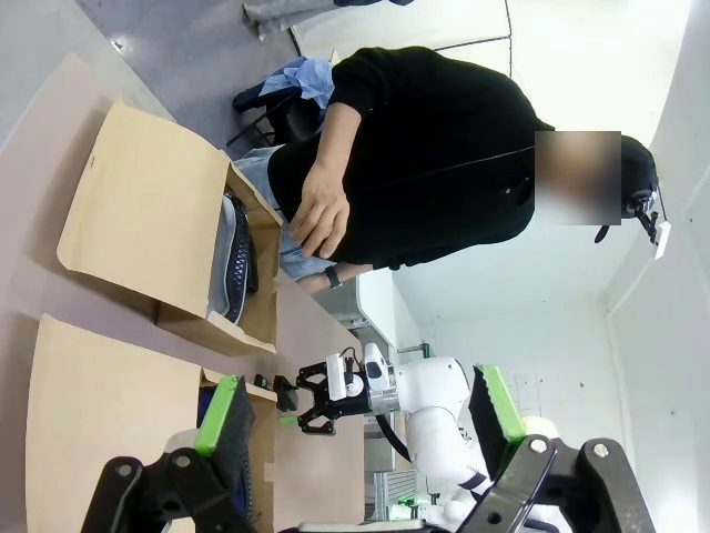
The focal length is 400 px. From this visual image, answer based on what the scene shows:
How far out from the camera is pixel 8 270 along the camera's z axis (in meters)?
0.279

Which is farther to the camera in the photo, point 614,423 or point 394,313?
point 614,423

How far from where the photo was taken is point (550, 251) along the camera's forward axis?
11.022 feet

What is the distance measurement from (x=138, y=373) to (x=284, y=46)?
10.888 feet

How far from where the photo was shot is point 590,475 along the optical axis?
80 mm

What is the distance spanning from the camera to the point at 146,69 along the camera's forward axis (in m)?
1.466

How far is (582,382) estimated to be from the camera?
3.212 m

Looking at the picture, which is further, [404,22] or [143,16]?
[404,22]

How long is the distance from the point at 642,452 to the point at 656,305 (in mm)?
1249

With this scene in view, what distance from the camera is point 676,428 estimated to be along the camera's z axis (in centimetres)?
218.0

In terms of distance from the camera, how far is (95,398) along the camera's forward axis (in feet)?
0.992

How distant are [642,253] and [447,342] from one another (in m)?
2.119

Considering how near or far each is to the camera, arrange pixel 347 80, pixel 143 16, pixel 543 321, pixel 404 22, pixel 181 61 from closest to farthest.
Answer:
pixel 347 80 → pixel 143 16 → pixel 181 61 → pixel 404 22 → pixel 543 321

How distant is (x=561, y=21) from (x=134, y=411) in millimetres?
3186

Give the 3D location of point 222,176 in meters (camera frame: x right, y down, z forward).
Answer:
(-0.186, -0.135, 0.532)

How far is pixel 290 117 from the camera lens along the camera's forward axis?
2161 millimetres

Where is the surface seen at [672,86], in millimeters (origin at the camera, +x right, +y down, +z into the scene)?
(2614, -1531, 2290)

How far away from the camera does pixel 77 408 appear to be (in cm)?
28.2

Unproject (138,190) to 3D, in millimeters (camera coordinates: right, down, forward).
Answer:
(-250, -94, 411)

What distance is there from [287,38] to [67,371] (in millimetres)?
3529

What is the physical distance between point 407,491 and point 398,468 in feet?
1.166

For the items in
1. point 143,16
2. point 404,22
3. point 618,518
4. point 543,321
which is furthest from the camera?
point 543,321

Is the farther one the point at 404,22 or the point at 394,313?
the point at 404,22
